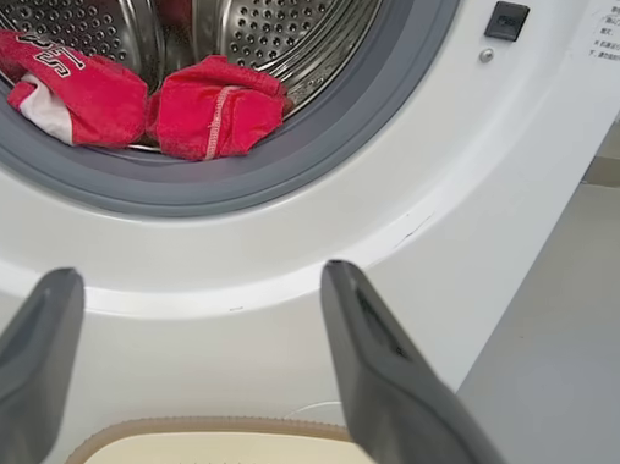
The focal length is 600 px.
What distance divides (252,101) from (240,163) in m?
0.049

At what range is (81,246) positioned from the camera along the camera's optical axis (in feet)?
1.280

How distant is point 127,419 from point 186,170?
0.727 feet

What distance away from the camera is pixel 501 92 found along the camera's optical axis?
390 mm

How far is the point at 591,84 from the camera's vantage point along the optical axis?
38.1cm

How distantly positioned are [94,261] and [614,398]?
70.4 cm

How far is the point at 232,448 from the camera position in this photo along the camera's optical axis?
18.66 inches

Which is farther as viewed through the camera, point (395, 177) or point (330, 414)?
point (330, 414)

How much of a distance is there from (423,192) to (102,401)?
29.2 centimetres

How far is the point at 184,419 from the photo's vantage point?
0.462m

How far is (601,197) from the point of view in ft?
4.402

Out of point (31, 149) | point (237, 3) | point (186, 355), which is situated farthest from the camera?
point (237, 3)

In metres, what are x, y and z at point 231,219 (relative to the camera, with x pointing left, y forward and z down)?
(0.055, 0.408, -0.007)

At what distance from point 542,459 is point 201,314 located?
46.9 centimetres

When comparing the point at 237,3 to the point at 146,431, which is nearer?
the point at 146,431

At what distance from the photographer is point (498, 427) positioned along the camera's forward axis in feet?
2.378

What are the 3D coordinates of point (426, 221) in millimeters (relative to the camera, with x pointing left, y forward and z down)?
(-77, 422, -6)

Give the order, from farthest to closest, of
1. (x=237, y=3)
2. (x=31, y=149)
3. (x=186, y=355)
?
(x=237, y=3) → (x=186, y=355) → (x=31, y=149)

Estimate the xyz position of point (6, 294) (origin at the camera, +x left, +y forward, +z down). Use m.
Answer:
(0.203, 0.377, 0.045)

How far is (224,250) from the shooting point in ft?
1.380

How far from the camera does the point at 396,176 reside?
41.2cm

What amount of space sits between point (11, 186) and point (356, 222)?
0.765 ft

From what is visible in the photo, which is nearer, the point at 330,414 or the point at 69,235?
the point at 69,235
